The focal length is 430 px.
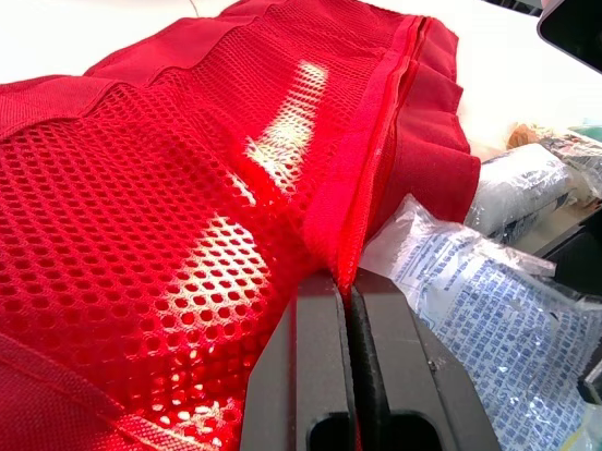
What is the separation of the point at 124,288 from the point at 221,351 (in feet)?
0.085

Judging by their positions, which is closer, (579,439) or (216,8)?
(579,439)

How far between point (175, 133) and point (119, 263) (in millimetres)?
62

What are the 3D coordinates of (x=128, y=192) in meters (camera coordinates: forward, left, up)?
(0.122, 0.050, 0.009)

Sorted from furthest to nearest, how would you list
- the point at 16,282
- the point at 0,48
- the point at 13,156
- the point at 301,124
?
1. the point at 0,48
2. the point at 301,124
3. the point at 13,156
4. the point at 16,282

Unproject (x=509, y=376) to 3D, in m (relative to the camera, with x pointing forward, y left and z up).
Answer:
(0.093, -0.046, -0.034)

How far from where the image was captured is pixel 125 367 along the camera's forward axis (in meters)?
0.083

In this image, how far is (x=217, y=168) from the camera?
0.137 meters

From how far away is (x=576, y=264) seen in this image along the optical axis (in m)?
0.128

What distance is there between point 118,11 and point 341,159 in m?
0.223

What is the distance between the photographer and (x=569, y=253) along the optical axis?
0.427ft

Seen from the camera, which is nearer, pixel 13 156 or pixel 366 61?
pixel 13 156

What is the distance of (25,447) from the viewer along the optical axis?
69 mm

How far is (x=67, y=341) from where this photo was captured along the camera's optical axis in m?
0.083

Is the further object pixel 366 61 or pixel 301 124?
pixel 366 61

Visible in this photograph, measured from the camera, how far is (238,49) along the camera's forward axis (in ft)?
0.667

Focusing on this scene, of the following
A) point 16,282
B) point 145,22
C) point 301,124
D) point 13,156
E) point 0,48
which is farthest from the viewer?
point 145,22

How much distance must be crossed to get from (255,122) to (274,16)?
0.112 meters

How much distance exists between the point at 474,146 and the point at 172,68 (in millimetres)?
155

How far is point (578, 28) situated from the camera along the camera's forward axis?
131 millimetres

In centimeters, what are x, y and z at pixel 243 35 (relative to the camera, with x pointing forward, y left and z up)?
(21.2, 2.8, 9.4)

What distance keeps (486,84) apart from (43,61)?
0.924ft

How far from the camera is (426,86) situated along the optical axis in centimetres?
21.9
